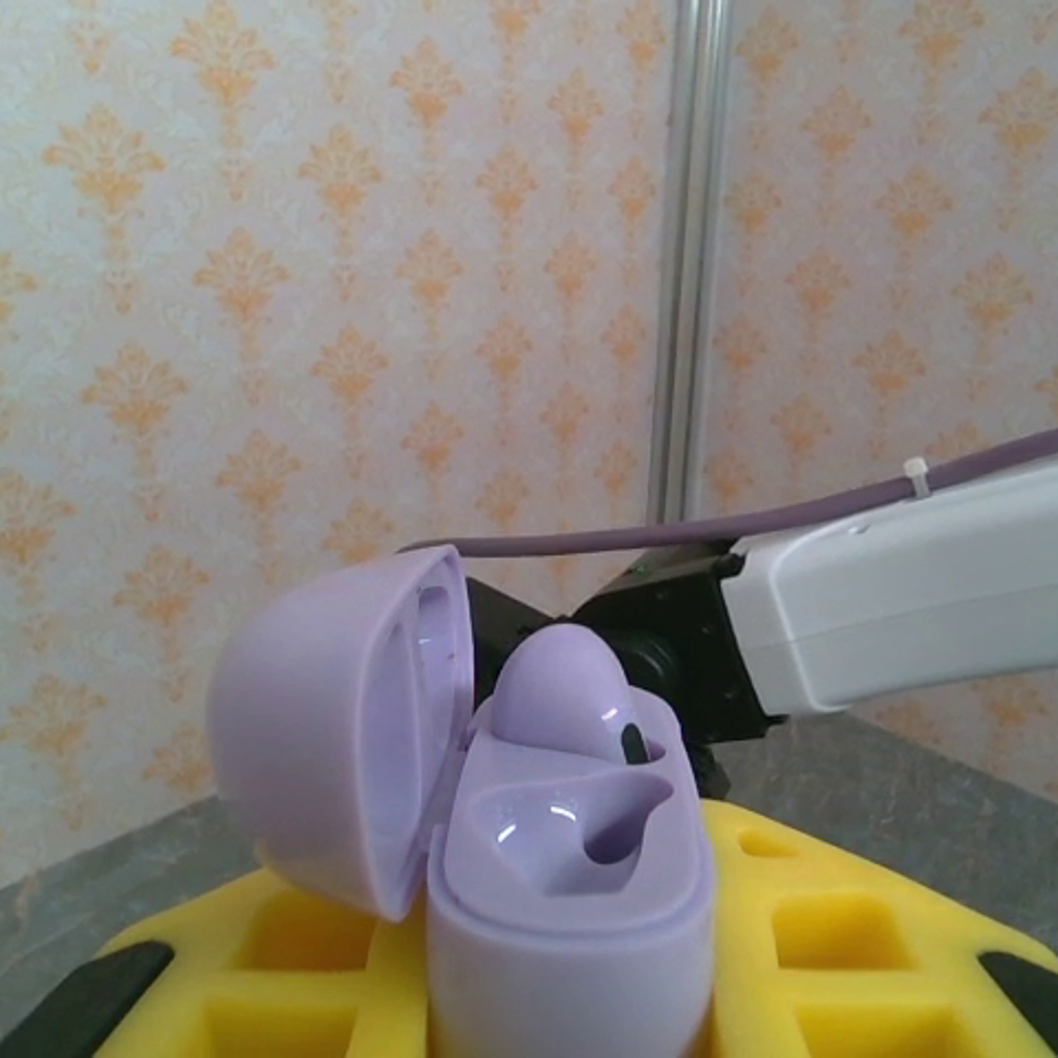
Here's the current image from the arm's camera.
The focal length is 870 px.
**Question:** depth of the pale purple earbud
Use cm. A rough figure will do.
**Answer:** Maybe 8 centimetres.

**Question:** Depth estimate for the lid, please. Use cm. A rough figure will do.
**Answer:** It's about 5 centimetres away.

